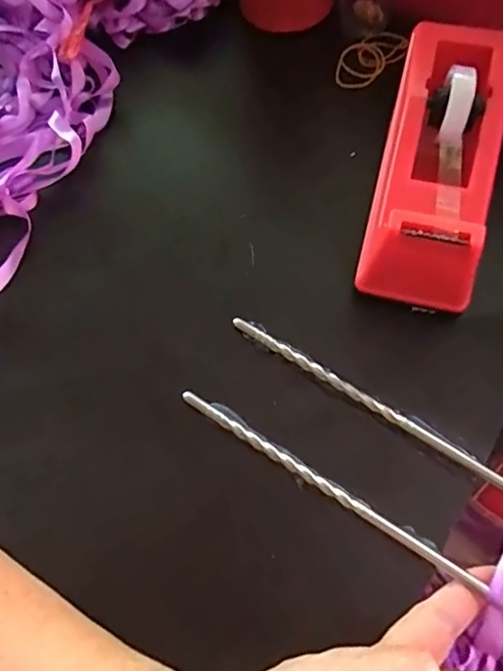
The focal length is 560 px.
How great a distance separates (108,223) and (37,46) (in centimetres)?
14.2

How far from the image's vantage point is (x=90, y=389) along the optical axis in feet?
1.08

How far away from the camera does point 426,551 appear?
0.894ft

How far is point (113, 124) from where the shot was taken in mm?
390

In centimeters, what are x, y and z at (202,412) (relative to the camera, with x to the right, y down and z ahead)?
(-2.6, 4.0, 30.1)

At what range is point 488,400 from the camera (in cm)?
30.2

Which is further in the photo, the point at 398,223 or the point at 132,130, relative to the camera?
the point at 132,130

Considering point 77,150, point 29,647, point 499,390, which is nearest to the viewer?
point 29,647

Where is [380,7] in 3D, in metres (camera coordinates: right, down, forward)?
(0.096, -0.243, 0.398)

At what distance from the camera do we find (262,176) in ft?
1.29

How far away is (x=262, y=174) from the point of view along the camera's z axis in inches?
15.54

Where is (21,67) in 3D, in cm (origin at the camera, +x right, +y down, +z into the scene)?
(-16.6, -19.4, 38.4)

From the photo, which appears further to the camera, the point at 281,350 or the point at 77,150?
the point at 77,150

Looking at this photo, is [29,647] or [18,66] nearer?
[29,647]

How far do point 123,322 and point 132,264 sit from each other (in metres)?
0.04

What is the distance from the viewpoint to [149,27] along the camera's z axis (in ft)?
1.32

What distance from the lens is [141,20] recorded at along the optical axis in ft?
1.32

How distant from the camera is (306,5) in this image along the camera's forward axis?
15.93 inches

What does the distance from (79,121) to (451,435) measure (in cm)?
30.8

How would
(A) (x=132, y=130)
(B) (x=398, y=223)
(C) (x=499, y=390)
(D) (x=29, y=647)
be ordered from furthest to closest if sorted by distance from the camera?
(A) (x=132, y=130), (C) (x=499, y=390), (B) (x=398, y=223), (D) (x=29, y=647)

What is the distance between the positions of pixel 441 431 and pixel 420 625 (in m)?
0.09

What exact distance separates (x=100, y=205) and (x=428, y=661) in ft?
1.02

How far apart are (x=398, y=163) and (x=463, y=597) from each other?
0.684 ft
